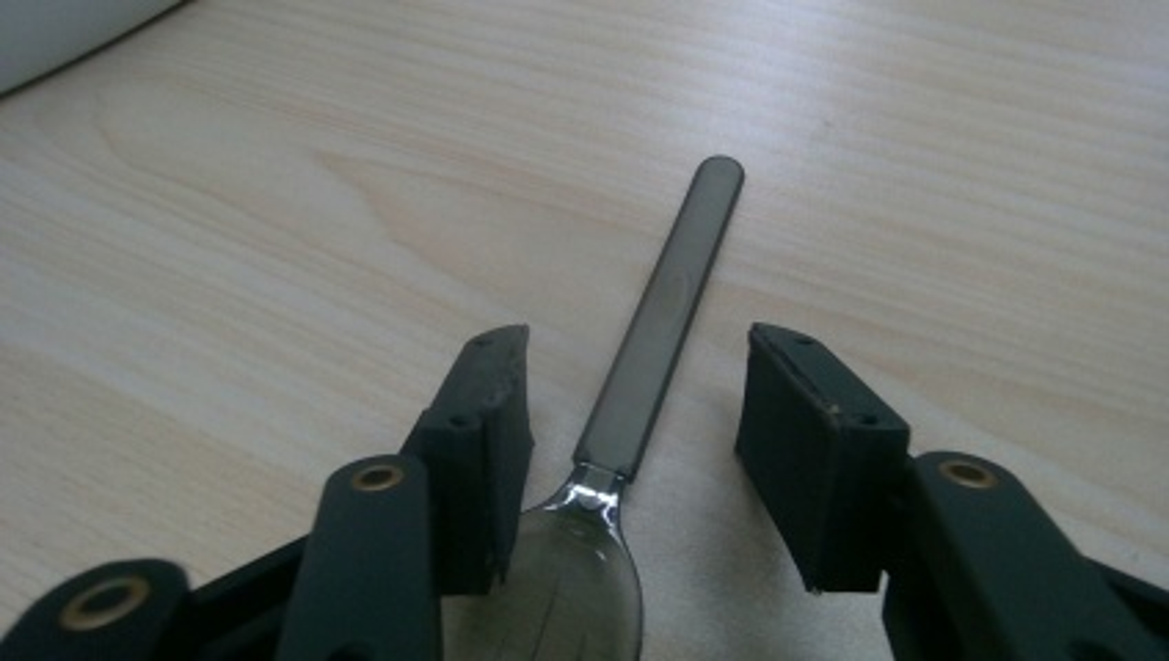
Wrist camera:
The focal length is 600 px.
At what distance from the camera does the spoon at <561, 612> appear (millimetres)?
80 mm
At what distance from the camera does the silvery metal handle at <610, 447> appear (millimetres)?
106 mm
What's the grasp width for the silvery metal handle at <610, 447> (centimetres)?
1.1 cm
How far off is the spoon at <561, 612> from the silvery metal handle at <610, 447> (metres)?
0.032 m
